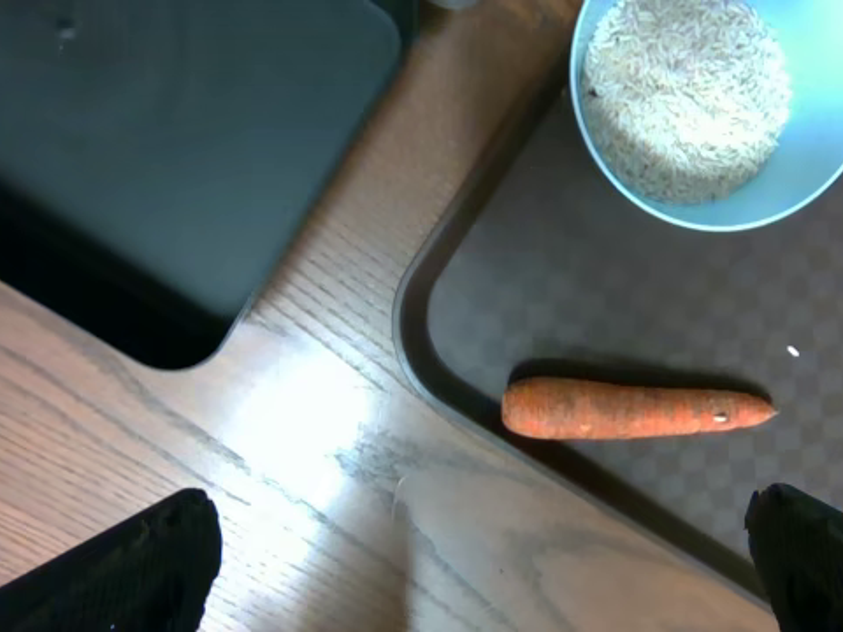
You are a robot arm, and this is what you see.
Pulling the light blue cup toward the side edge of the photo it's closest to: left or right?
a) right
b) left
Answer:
a)
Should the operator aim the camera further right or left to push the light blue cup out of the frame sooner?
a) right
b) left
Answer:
b)
